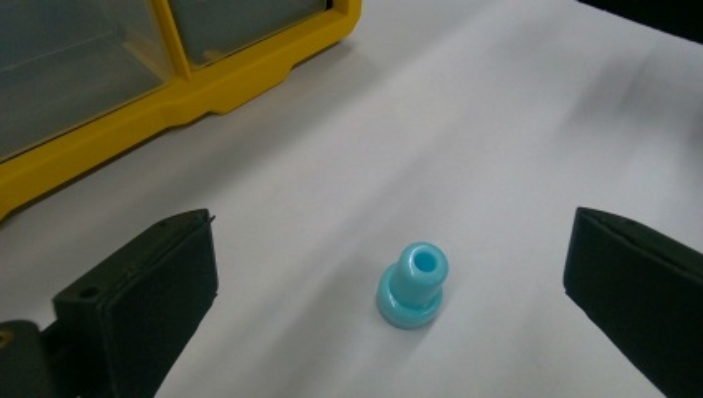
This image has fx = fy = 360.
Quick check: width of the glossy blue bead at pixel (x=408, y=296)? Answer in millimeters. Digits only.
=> 25
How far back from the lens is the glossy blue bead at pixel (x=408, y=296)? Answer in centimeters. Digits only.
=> 13.2
